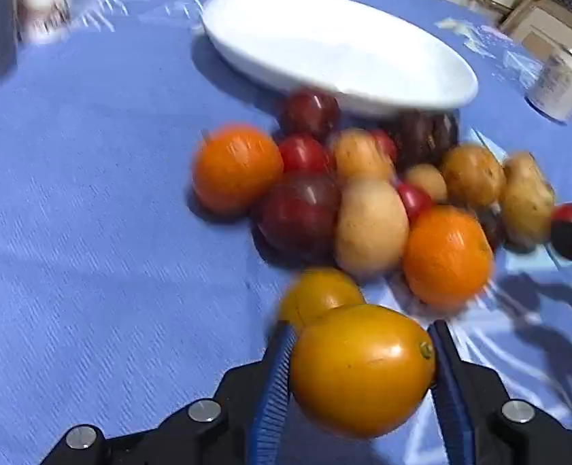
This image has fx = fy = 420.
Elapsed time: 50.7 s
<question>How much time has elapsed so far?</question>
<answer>50.7 seconds</answer>
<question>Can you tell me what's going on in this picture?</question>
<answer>A black gripper holds an orange-yellow fruit above a table with a blue cloth, where assorted fruits and vegetables are piled near a white dish.</answer>
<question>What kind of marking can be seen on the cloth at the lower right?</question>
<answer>White curving, leaf-like lines</answer>
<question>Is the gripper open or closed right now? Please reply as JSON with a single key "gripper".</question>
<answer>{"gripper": "closed"}</answer>
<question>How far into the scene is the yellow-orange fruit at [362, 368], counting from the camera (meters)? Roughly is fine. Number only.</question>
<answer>0.09</answer>
